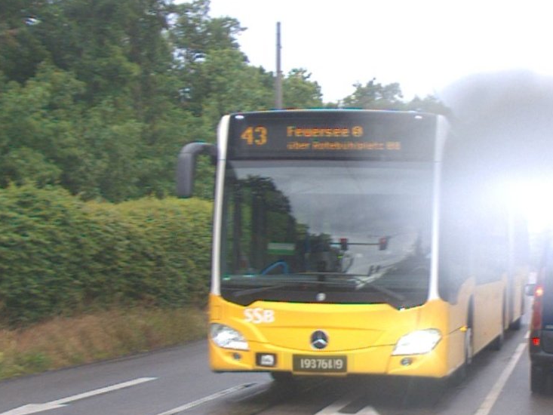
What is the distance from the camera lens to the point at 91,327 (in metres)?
19.3

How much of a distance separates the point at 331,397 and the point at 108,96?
1035 inches

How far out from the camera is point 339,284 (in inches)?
491

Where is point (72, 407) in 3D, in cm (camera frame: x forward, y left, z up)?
(1237, 202, -190)

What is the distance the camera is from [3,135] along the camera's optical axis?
97.2ft

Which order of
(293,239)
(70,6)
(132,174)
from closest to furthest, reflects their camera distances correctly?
1. (293,239)
2. (132,174)
3. (70,6)

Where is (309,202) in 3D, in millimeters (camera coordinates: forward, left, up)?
(14411, -395, 58)

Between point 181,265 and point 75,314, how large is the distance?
11.3ft

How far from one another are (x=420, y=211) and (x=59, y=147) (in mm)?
20600

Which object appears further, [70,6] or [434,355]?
[70,6]

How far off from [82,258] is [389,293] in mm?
8265

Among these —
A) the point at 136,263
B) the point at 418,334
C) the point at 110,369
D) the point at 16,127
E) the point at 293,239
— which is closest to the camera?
the point at 418,334

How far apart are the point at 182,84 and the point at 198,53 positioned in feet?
20.4

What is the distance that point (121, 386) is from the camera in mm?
14212

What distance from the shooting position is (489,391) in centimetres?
1311

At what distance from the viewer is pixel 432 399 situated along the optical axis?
12.5 metres

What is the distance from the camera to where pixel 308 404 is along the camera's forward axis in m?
12.2

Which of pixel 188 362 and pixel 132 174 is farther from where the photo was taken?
pixel 132 174

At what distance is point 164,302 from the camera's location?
22.7 m

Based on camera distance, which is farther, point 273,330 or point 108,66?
point 108,66

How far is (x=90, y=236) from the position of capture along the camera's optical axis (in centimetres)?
1935

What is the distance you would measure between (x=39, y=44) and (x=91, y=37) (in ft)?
11.0

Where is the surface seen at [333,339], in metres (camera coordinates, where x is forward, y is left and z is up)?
(12.32, -0.58, -1.27)
